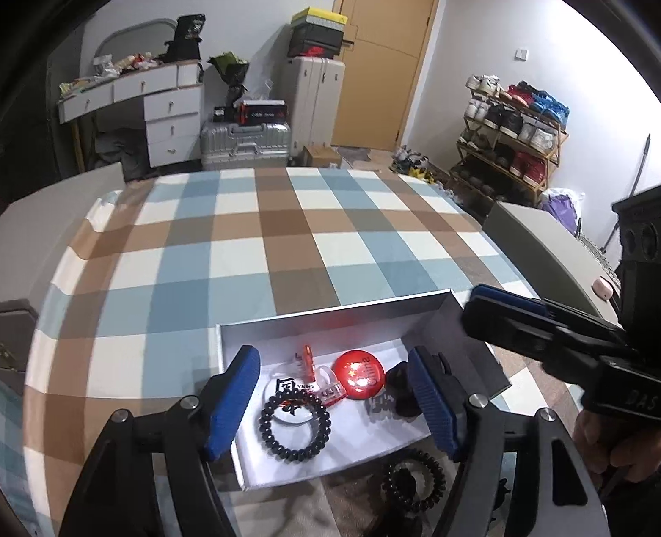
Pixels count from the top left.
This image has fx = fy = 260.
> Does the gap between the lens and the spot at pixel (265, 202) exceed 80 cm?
no
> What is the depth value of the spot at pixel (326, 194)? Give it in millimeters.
422 mm
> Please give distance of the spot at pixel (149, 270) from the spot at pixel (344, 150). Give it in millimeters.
2124 mm
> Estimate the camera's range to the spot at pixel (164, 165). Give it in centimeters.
128.7 cm
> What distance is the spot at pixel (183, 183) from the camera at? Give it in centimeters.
39.5 cm
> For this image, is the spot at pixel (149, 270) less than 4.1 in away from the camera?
no
